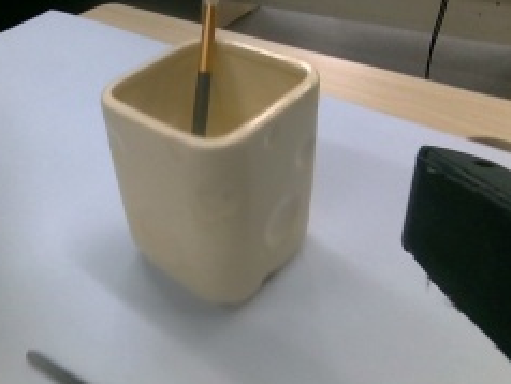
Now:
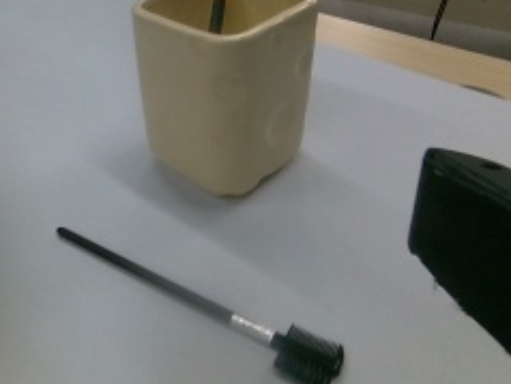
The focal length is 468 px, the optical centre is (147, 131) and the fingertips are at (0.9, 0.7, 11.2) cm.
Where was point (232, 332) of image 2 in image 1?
out of view
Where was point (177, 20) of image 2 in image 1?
[152, 114]
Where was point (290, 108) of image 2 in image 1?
[293, 201]
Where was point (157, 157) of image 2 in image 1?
[143, 253]
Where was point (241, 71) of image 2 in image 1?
[231, 177]
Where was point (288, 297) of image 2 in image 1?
out of view
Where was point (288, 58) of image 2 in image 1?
[288, 151]
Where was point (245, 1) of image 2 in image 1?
[235, 74]
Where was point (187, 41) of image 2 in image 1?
[166, 144]
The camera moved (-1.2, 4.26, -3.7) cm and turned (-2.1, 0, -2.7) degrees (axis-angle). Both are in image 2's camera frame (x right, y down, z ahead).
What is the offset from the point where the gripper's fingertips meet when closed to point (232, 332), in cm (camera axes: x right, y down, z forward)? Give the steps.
Same point in image 1: out of view, so can't triangulate
Estimated depth ~ 21.8 cm
Right of the camera = (x - centre x) * depth / focal length = (232 - 147) * 21.8 / 468 = 4.0 cm
Down from the camera = (y - centre y) * depth / focal length = (332 - 131) * 21.8 / 468 = 9.4 cm
Offset = (right, down, depth) - fingertips = (4.0, 9.4, 21.8) - (0.9, 0.7, 11.2) = (3.1, 8.7, 10.6) cm
Between the fingers? no
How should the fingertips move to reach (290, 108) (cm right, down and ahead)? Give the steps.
Same point in image 1: (293, 201)
Lens distortion: small
Corrected for the turn = (293, 201) rotated by (2.1, 0, 2.7) degrees = (289, 190)
Shift in y = 190 - 108 = 82 px
Pixels from centre = 190 - 131 = 59 px
Depth = (focal length * move down - pixels from centre * move ahead) / shift = (468 * 4.26 - 59 * (-3.7)) / 82 = (1993.68 - (-218.3)) / 82 = 2211.98 / 82 = 27.0 cm
Right of the camera = (x - centre x) * depth / focal length = (290 - 147) * 27.0 / 468 = 8.2 cm
Down from the camera = (y - centre y) * depth / focal length = (108 - 131) * 27.0 / 468 = -1.3 cm
Offset = (right, down, depth) - fingertips = (8.2, -1.3, 27.0) - (0.9, 0.7, 11.2) = (7.3, -2.0, 15.8) cm
Between the fingers? no
